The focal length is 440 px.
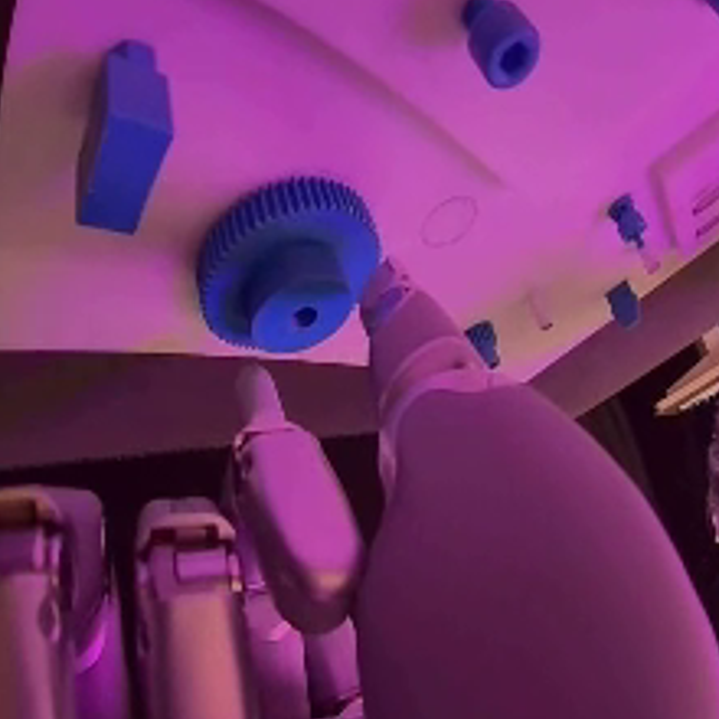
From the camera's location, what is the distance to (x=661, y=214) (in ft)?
0.700

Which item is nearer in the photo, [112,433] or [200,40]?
[200,40]

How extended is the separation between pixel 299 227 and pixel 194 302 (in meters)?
0.047

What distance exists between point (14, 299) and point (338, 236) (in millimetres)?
97

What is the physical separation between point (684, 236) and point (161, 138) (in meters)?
0.284

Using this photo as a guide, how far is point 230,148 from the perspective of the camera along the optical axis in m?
0.105

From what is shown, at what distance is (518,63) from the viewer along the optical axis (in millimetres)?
82

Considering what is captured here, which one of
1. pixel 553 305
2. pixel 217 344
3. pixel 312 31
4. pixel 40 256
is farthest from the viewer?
pixel 553 305

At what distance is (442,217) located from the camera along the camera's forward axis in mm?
160

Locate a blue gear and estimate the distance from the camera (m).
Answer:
[285,263], 0.124 m

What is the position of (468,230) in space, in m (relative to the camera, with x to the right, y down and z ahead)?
(0.043, -0.042, 0.172)

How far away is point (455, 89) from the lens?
10.2 cm

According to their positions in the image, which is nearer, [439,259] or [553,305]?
[439,259]

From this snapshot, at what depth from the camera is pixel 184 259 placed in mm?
128

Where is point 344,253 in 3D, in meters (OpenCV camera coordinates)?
(-0.005, -0.026, 0.135)

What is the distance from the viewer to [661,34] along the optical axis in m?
0.100

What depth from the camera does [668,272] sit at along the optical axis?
28.9 centimetres

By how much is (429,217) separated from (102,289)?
110 mm
